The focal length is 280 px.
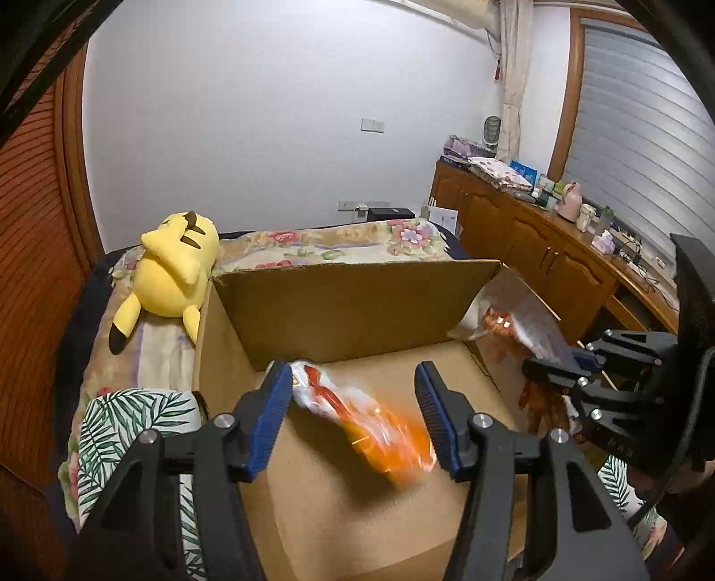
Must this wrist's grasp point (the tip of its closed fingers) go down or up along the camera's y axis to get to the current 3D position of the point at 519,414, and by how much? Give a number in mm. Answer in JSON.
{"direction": "down", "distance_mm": 55}

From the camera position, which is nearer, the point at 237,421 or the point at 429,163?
the point at 237,421

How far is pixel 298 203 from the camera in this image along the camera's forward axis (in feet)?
5.881

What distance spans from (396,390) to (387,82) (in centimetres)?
189.0

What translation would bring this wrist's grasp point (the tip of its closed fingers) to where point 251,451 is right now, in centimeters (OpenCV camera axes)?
(-3.0, 1.0, -6.4)

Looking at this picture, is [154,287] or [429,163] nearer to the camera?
[154,287]

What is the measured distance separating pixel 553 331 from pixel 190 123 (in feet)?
5.995

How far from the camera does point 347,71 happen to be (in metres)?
1.288

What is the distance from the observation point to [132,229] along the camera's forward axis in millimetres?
1382

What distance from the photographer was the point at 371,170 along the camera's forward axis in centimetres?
180.9

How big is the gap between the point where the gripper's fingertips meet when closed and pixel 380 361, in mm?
184

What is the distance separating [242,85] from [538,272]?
1.997 m

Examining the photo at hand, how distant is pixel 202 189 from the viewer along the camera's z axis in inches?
57.55

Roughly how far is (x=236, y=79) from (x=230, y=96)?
11.3 cm

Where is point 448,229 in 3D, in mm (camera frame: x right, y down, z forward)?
(682, -490, 1875)

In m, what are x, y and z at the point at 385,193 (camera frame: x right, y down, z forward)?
(0.231, -0.778, 1.974)

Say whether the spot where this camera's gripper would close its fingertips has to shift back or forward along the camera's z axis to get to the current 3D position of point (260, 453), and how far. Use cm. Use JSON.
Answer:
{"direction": "back", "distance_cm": 5.9}

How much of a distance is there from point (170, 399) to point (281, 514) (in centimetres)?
16.1

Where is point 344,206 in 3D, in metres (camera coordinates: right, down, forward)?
(-0.074, -0.655, 1.932)

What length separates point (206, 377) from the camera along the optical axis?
0.136 meters

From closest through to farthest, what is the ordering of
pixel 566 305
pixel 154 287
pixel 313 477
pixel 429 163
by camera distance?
1. pixel 313 477
2. pixel 154 287
3. pixel 566 305
4. pixel 429 163

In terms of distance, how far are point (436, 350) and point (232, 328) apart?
240 mm

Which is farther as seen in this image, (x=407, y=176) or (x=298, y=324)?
(x=407, y=176)

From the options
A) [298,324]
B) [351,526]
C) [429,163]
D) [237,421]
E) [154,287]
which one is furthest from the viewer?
[429,163]

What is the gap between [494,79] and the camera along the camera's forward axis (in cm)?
148.5

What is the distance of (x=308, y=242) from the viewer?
3.495 feet

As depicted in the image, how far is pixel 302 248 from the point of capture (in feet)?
3.368
